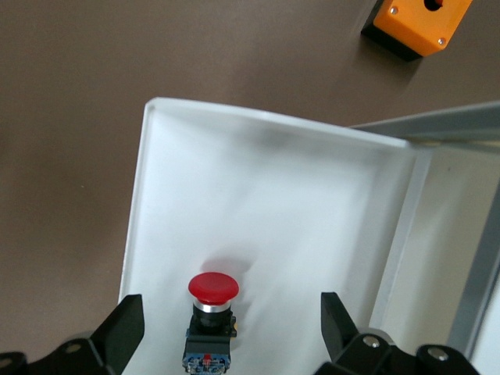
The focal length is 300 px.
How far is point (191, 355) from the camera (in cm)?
22.8
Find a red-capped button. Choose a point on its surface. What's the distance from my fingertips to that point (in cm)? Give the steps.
Where the fingertips would meet: pixel (231, 298), depth ≈ 16.4 cm
Red-capped button: pixel (214, 288), depth ≈ 22.5 cm
Forward = object depth - fingertip depth = 22.5 - 16.4 = 6.1 cm
Right of the fingertips ≈ -1.7 cm
Down from the fingertips ≈ 1.5 cm
Straight-line distance = √(forward² + right² + down²) = √(6.1² + (-1.7)² + 1.5²) = 6.5 cm
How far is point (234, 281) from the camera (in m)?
0.239
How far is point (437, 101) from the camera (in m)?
0.399
